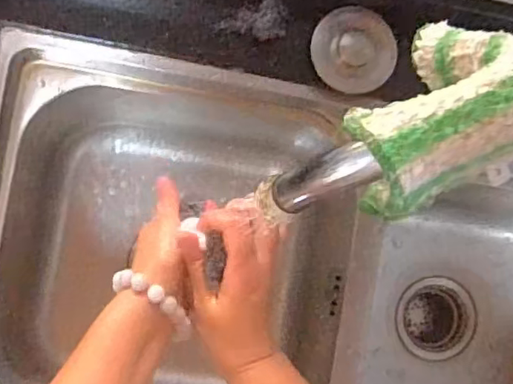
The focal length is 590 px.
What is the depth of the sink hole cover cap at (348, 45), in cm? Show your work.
Edge pixels: (353, 6), (353, 96)
Actual span ≈ 9.0 cm
Span in the image = 96 - 6 = 90 px
Depth = focal length × actual span / span in the image = 590 × 9.0 / 90 = 59.0 cm
